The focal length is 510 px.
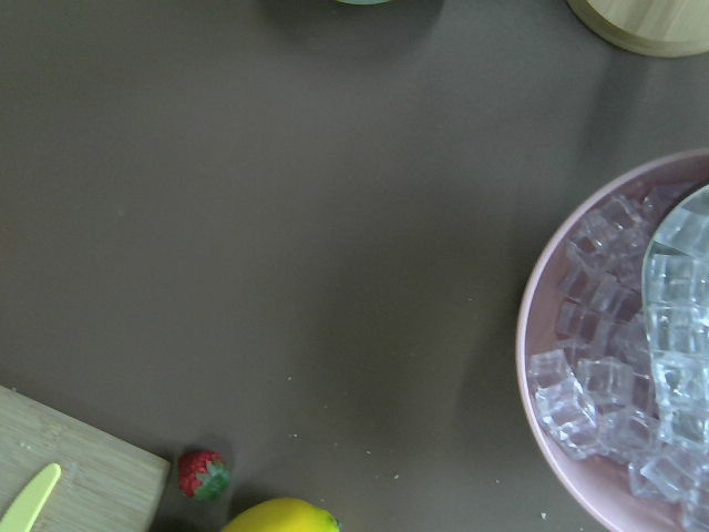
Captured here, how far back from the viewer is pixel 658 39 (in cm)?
33.4

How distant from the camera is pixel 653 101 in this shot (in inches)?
13.43

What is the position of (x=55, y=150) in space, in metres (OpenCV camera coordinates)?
(-0.228, -0.087, 0.388)

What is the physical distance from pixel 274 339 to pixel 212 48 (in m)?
0.218

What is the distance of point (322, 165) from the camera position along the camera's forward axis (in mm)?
365

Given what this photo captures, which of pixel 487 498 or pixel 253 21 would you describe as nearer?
pixel 487 498

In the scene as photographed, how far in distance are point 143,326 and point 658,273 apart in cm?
33.3

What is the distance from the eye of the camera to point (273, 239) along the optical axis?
0.368 metres

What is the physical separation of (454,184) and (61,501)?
1.161ft

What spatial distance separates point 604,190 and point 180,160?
0.932 ft

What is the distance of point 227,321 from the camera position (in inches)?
14.58

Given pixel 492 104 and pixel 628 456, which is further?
pixel 492 104

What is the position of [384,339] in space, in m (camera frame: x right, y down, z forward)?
(0.020, 0.053, 0.357)

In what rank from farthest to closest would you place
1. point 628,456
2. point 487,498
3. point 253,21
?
point 253,21
point 487,498
point 628,456

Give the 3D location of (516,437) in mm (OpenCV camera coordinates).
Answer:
(108, 116, 345)

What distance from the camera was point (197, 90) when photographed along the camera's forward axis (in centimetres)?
37.7

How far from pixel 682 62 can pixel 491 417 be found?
0.270m

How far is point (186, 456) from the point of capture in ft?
1.166

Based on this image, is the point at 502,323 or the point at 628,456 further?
the point at 502,323

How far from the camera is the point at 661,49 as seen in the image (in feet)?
1.107

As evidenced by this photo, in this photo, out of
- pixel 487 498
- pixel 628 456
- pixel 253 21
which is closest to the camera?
pixel 628 456

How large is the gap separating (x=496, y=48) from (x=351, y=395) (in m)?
0.261

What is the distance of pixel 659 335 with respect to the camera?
0.831 ft
